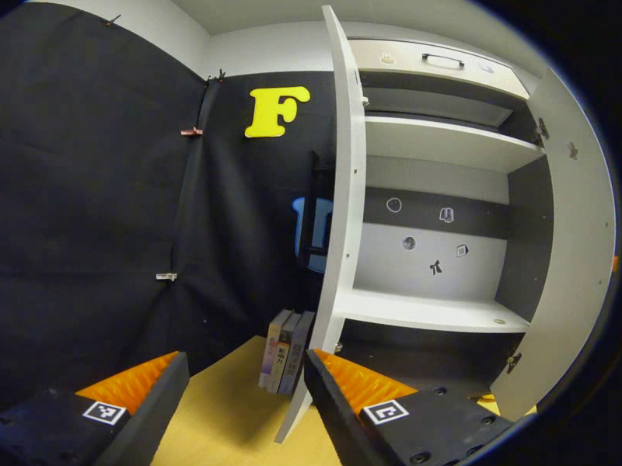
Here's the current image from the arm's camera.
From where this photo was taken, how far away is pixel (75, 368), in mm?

425 mm.

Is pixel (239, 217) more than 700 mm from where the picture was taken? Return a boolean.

True

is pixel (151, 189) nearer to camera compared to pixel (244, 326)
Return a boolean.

True

